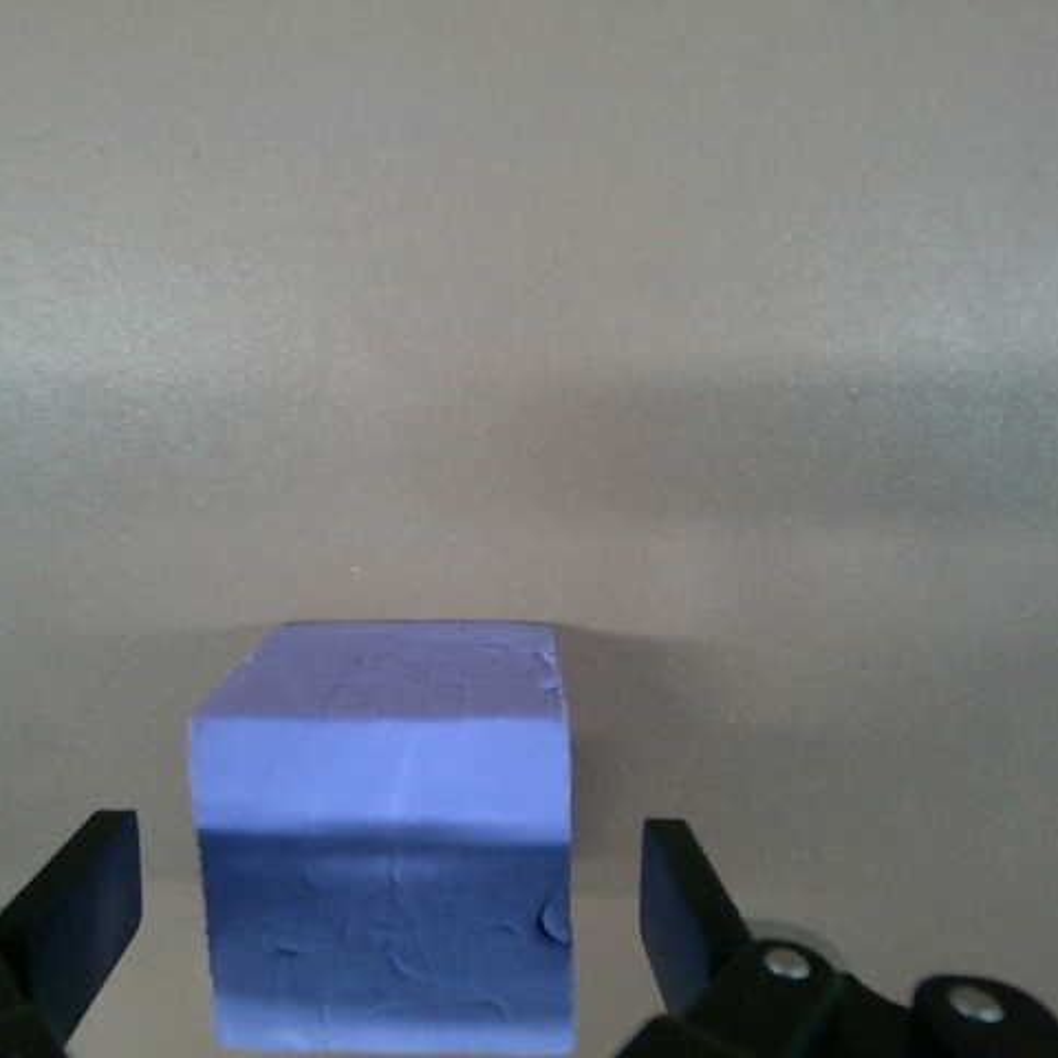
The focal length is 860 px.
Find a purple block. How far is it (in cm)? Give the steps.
Pixel: (382, 765)
Edges: (200, 840), (570, 836)
Span in the image = sqrt((570 - 200)**2 + (840 - 836)**2) = 370 px
True span ~ 5.7 cm
Depth = focal length * true span / span in the image = 860 * 5.7 / 370 = 13.2 cm
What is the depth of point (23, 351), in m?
0.183
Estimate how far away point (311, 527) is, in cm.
18.4
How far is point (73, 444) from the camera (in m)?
0.185
